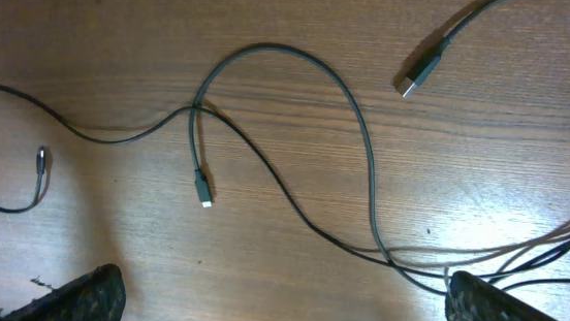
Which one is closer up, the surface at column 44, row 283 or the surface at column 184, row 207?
the surface at column 184, row 207
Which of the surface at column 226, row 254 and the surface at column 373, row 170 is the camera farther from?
the surface at column 226, row 254
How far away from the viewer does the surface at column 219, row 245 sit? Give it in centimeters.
roughly 35 cm
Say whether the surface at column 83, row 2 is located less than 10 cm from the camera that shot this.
no
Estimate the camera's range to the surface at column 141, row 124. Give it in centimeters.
roughly 32 cm
